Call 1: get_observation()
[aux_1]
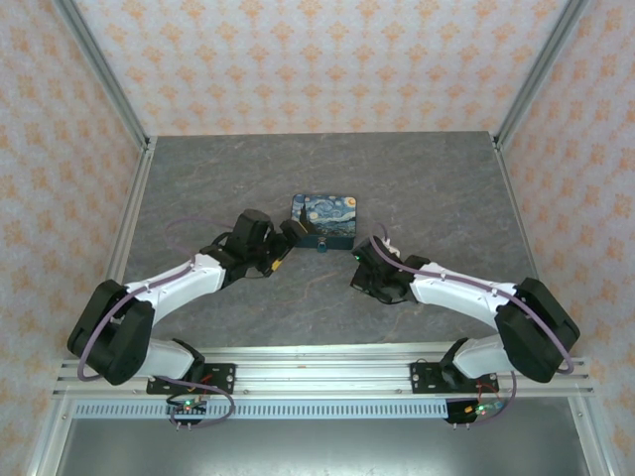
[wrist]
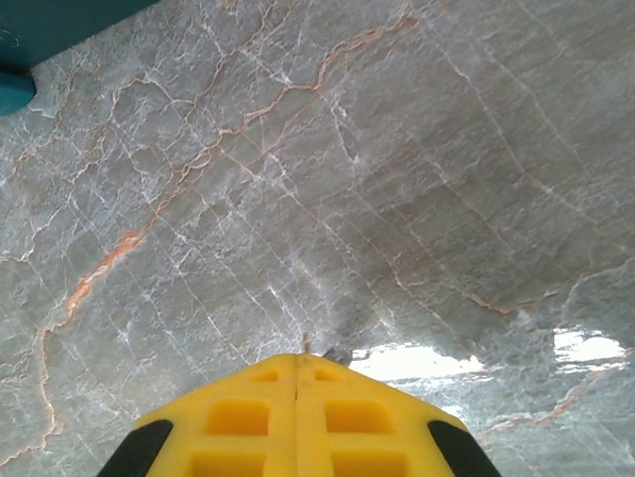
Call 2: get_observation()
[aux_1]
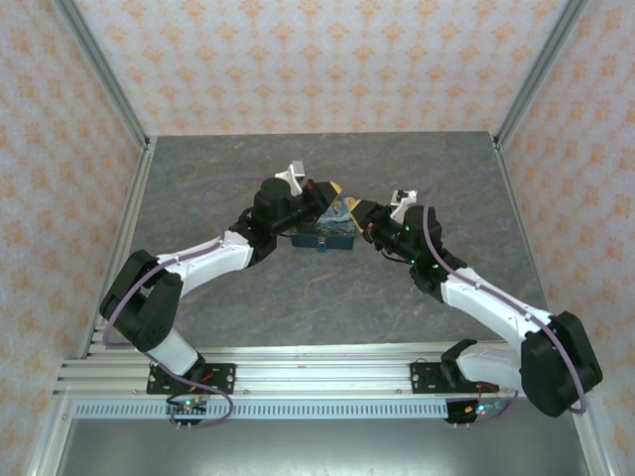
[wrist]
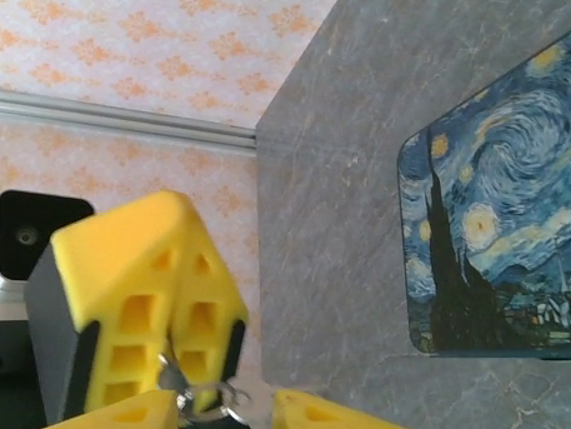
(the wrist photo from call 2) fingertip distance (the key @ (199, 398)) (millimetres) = 45
